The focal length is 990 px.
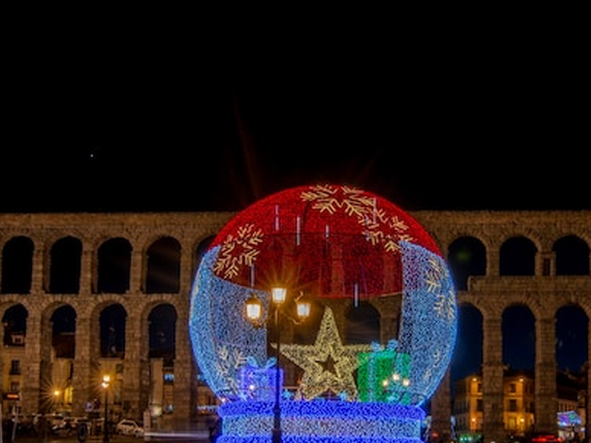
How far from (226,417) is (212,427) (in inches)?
378

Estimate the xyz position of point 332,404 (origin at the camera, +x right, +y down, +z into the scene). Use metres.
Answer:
(1.12, 5.51, 29.58)

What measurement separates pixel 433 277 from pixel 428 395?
11.8 ft

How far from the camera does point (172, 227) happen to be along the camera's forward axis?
6368 cm

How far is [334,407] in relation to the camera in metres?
29.6

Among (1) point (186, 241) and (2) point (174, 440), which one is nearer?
(2) point (174, 440)

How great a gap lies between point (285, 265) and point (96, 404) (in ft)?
128

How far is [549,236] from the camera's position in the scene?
199 feet

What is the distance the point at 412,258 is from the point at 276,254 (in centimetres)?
567

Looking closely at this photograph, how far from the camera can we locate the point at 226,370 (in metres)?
30.1

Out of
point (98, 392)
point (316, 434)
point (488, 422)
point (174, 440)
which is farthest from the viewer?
point (98, 392)

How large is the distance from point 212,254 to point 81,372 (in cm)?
3454

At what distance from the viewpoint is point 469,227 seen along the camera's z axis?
2420 inches

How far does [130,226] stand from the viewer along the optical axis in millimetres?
64170

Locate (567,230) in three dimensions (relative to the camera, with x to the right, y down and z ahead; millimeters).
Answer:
(16918, 556, 60601)

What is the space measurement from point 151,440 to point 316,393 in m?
17.8

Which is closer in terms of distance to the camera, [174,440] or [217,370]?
[217,370]

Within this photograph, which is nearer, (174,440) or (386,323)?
(174,440)

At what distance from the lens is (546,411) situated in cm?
5885

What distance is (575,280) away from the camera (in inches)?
2349

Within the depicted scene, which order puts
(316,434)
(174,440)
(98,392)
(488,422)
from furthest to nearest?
1. (98,392)
2. (488,422)
3. (174,440)
4. (316,434)

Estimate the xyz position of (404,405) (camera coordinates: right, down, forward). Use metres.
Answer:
(3.33, 5.64, 29.93)

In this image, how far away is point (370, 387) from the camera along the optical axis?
31444 mm
